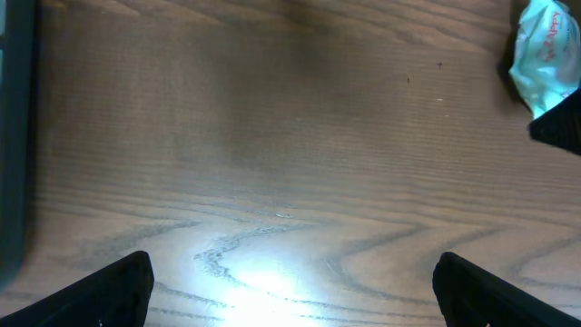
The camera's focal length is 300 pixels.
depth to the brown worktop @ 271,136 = 27.6 cm
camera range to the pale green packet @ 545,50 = 28.2 cm
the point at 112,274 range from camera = 7.6 cm
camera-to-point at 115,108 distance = 25.9 cm
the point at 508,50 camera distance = 30.8 cm
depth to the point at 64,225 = 25.3 cm
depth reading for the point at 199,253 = 26.8 cm
